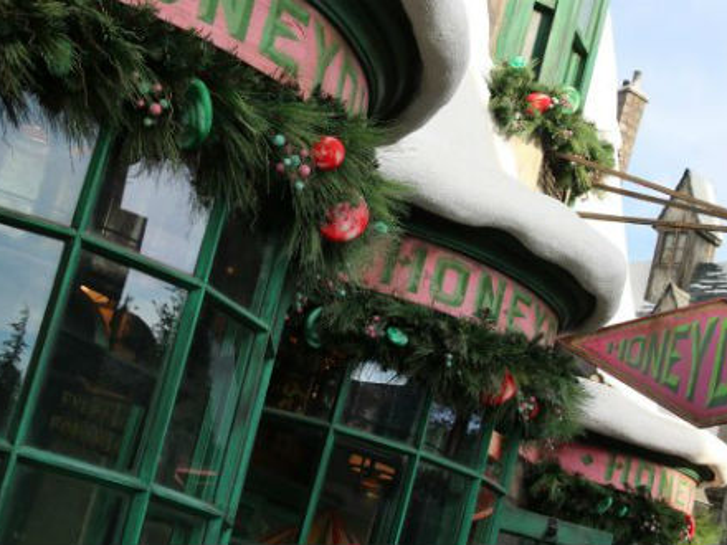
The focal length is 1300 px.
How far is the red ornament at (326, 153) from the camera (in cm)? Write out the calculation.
Edge pixels: (310, 153), (346, 153)
True span: about 13.1 cm
Apparent span = 346 - 310 = 36 px
Distance from the camera = focal length * true span / apparent span = 1300 * 13.1 / 36 = 473.1 cm
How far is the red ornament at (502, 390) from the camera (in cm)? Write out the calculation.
Edge pixels: (512, 373), (488, 405)
True span: about 21.6 cm
Apparent span = sqrt((512 - 488)^2 + (405 - 373)^2) = 40 px
Distance from the camera = focal length * true span / apparent span = 1300 * 21.6 / 40 = 702.0 cm
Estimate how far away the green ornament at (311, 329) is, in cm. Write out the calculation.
Edge pixels: (315, 306), (314, 348)
True span: about 21.1 cm
Apparent span = sqrt((315 - 314)^2 + (348 - 306)^2) = 42 px
Distance from the camera = focal length * true span / apparent span = 1300 * 21.1 / 42 = 653.1 cm
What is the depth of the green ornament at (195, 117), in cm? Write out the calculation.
Edge pixels: (197, 78), (197, 146)
True span: about 22.1 cm
Apparent span = 146 - 78 = 68 px
Distance from the camera = focal length * true span / apparent span = 1300 * 22.1 / 68 = 422.5 cm
